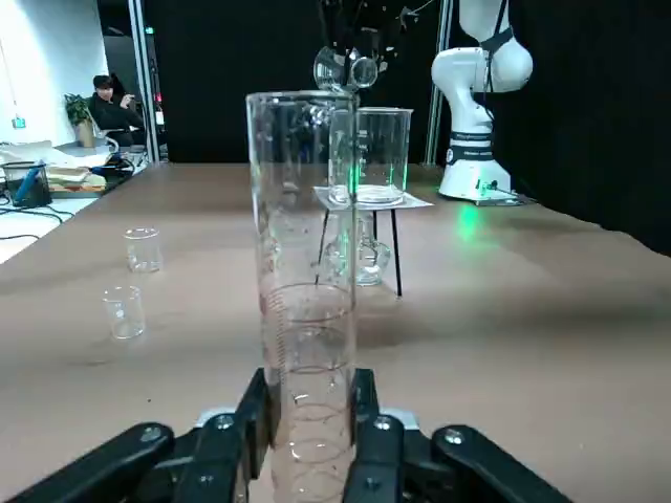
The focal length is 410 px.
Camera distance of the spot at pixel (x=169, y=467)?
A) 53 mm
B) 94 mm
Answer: B) 94 mm
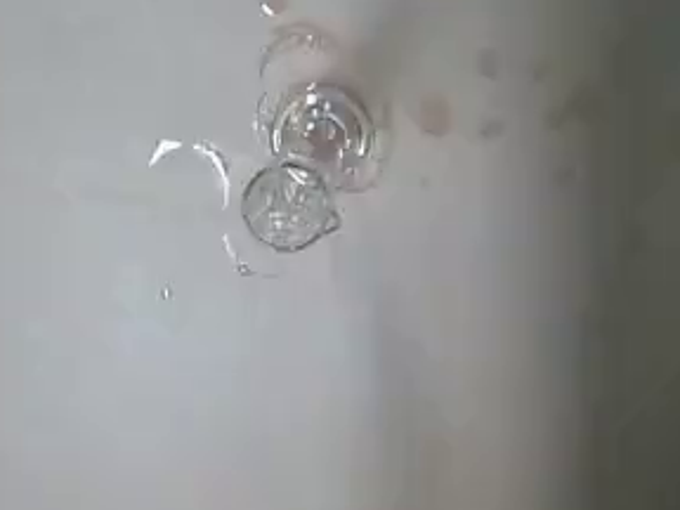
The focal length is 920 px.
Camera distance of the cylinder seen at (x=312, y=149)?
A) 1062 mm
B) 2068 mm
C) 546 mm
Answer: C) 546 mm
